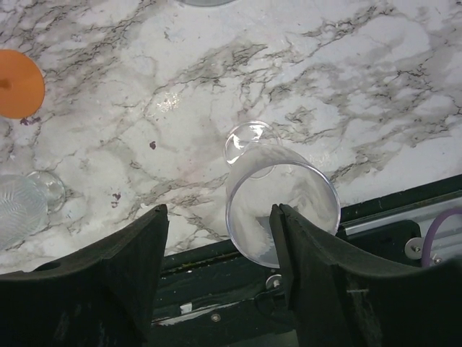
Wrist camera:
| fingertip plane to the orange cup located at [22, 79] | 0.206m |
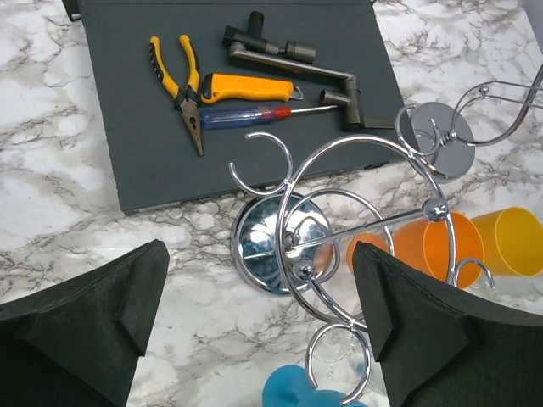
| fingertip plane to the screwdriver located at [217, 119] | 0.272m |
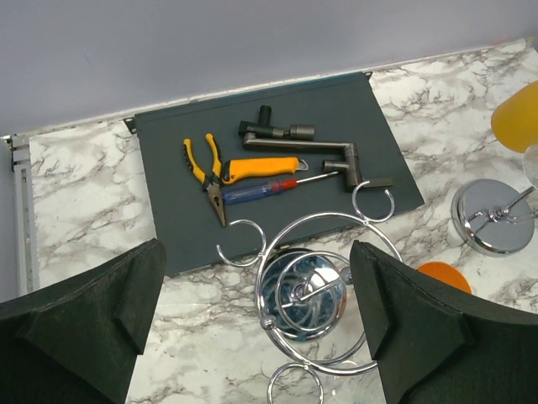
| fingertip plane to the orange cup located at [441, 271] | 0.119m |
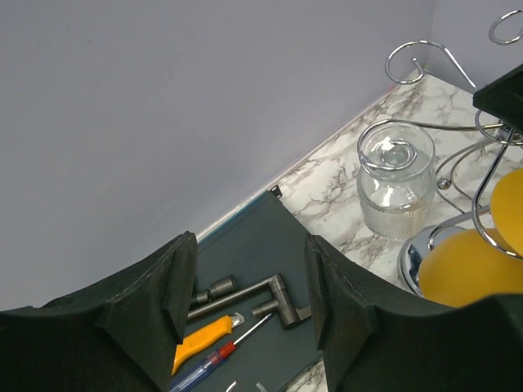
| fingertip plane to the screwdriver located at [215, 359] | 0.042m |
